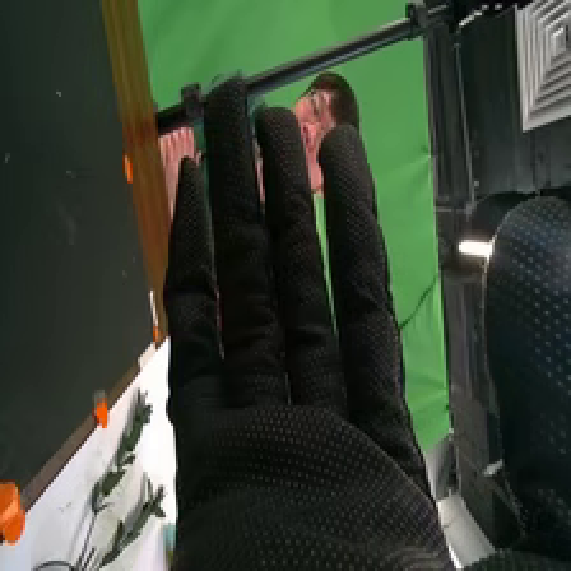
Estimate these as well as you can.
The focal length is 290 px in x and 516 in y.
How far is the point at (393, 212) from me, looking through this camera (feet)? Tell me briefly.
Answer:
Somewhere near 4.5 ft.
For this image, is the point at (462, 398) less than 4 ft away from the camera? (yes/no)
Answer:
No.
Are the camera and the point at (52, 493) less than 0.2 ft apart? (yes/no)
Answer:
No.
